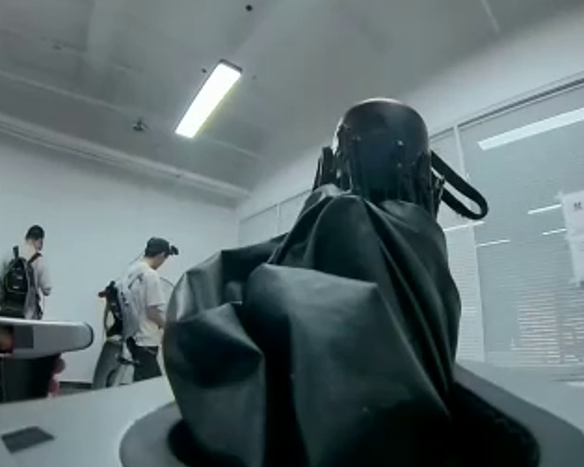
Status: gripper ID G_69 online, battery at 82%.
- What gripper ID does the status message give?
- The gripper ID is G_69.
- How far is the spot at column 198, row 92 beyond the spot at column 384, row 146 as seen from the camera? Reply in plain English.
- 2.19 m behind.
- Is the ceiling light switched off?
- No, the ceiling light is on.
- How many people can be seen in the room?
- Two people.
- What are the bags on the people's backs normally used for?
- Backpacks are used for carrying belongings on the back.
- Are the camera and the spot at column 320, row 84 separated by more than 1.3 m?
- Yes
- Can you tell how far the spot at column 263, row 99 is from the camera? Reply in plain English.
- The camera is 3.41 m from the spot at column 263, row 99.
